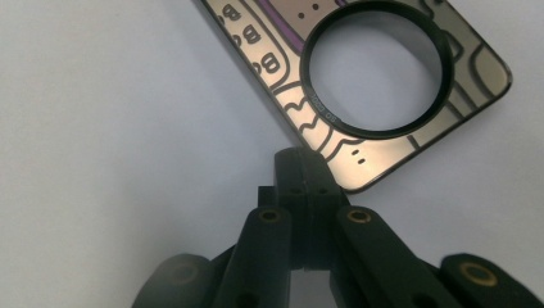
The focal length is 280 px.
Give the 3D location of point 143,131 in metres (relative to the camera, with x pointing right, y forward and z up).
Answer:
(-0.058, 0.125, 0.010)

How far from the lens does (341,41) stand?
4.81 inches

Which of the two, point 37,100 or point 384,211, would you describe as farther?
point 37,100

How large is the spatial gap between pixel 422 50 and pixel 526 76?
0.134 ft

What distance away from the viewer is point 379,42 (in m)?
0.120

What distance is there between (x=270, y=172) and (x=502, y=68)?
0.097 metres

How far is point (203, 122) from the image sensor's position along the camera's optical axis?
12.3 centimetres

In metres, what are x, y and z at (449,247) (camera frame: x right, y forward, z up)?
(0.067, 0.103, -0.035)

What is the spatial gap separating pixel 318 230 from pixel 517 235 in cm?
8.4

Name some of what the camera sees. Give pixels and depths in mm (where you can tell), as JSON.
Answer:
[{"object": "plate", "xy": [334, 116], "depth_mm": 111}, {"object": "ring", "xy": [375, 67]}]

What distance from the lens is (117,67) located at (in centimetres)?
13.2

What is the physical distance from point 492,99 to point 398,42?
0.042 metres

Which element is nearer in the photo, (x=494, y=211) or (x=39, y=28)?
(x=494, y=211)

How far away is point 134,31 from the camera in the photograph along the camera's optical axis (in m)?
0.135

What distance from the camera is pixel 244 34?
0.119 m

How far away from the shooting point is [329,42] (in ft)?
0.402

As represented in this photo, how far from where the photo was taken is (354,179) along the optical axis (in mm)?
98
